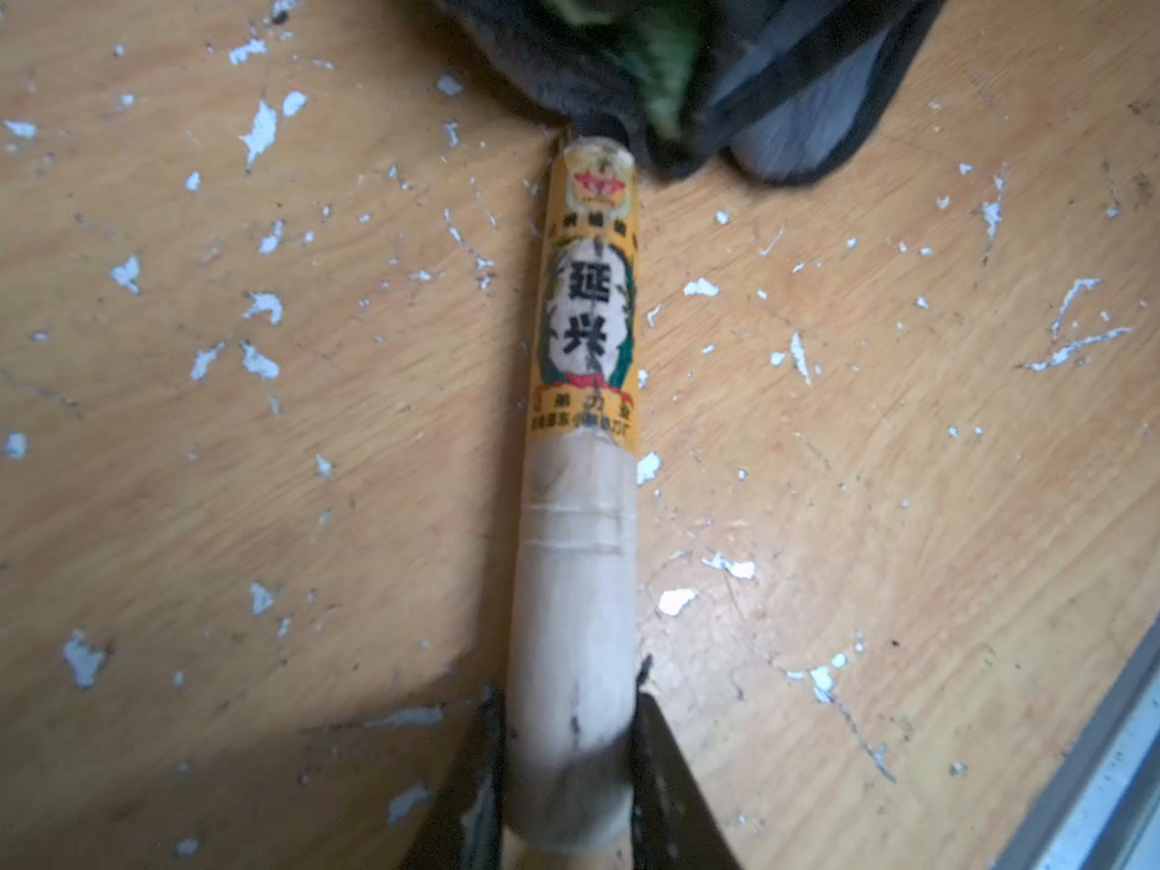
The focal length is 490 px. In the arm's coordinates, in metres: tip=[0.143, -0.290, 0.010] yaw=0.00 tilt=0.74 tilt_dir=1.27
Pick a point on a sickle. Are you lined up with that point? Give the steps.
Sickle: pixel (580, 573)
Spot straight below the gripper: (559, 717)
Gap right in the picture ~ 0.000 m
Gap up in the picture ~ 0.025 m
Picture right, in the arm's axes = (cos(yaw), sin(yaw)) = (cos(0.00), sin(0.00)) = (1.000, 0.000)
Picture up, in the arm's axes = (-sin(yaw), cos(yaw)) = (0.000, 1.000)
Move = gap right * picture right + gap up * picture up = 0.000 * (1.000, 0.000) + 0.025 * (0.000, 1.000) = (0.000, 0.025) m
Goal = tip + move = (0.143, -0.290) + (0.000, 0.025) = (0.143, -0.265) m
Length of the move = sqrt(0.000**2 + 0.025**2) = 0.025 m
Lined up (within 0.02 m)? 0.025 >= 0.02, so no
